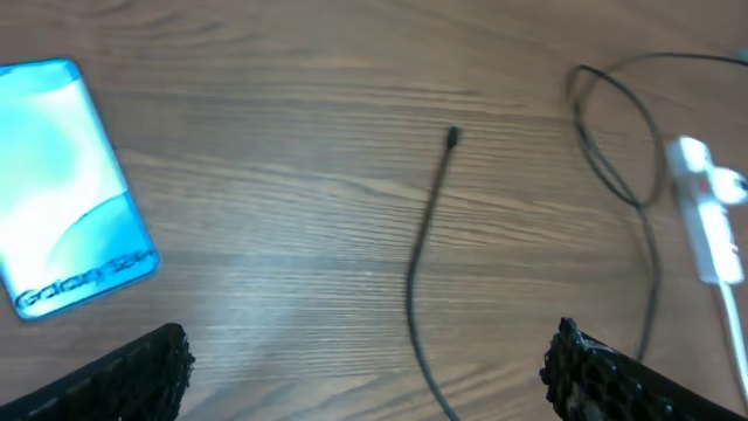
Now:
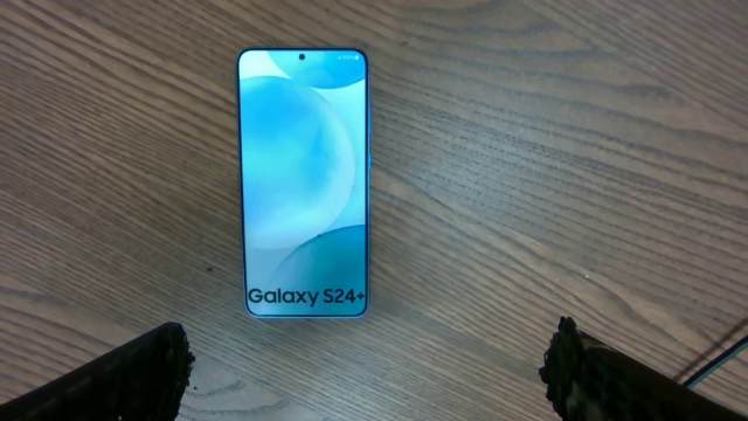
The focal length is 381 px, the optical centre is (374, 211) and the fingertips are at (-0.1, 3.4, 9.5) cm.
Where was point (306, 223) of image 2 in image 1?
[66, 209]
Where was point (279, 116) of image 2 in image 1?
out of view
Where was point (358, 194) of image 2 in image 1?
[108, 170]
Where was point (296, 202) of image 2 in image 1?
[47, 193]
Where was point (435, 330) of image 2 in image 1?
[236, 262]
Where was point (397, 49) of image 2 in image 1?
[103, 56]
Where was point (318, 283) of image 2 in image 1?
[100, 257]
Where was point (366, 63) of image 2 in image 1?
[78, 66]
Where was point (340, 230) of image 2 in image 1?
[105, 204]
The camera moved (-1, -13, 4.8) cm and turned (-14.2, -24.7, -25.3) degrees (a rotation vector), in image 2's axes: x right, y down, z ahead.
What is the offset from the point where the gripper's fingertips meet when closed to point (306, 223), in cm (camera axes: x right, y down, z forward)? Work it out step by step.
Match in image 1: (66, 209)
Lens distortion: small
With the camera's turn undone = (66, 209) rotated by (14.2, 24.7, 25.3) degrees = (307, 42)
Parallax in y = 42 - 223 = -181 px
Pixels from centre = 42 - 211 = -169 px
Depth = (focal length * move down - pixels from centre * move ahead) / parallax = (381 * (-13) - (-169) * 4.8) / (-181) = (-4953 - (-811.2)) / (-181) = -4141.8 / (-181) = 22.9 cm
Right of the camera = (x - centre x) * depth / focal length = (306 - 374) * 22.9 / 381 = -4.1 cm
Down from the camera = (y - centre y) * depth / focal length = (223 - 211) * 22.9 / 381 = 0.7 cm
From the fingertips = (right, down, depth) - fingertips = (-4.1, 0.7, 22.9) - (-0.1, 3.4, 9.5) = (-4.0, -2.7, 13.4) cm
If I closed now, would that point be between the fingertips? no
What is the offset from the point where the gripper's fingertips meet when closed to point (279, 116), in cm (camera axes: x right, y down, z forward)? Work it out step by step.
Match in image 1: out of view, so can't triangulate
Depth by eye ≈ 21.8 cm
Right of the camera = (x - centre x) * depth / focal length = (279 - 374) * 21.8 / 381 = -5.4 cm
Down from the camera = (y - centre y) * depth / focal length = (116 - 211) * 21.8 / 381 = -5.4 cm
From the fingertips = (right, down, depth) - fingertips = (-5.4, -5.4, 21.8) - (-0.1, 3.4, 9.5) = (-5.3, -8.8, 12.3) cm
If I closed now, would that point be between the fingertips? no
